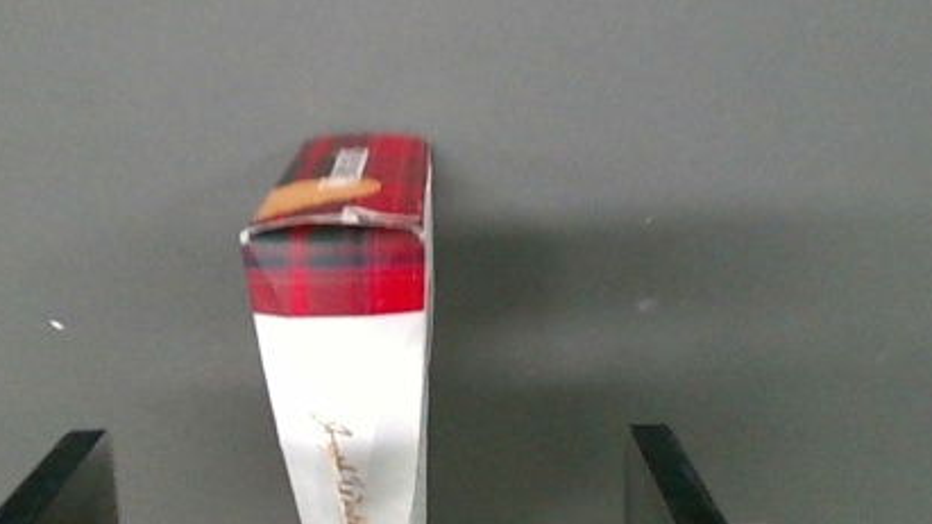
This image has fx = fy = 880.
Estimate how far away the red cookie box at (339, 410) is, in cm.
21.1
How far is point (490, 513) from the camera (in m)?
0.321
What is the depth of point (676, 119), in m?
0.289
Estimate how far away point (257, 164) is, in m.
0.298
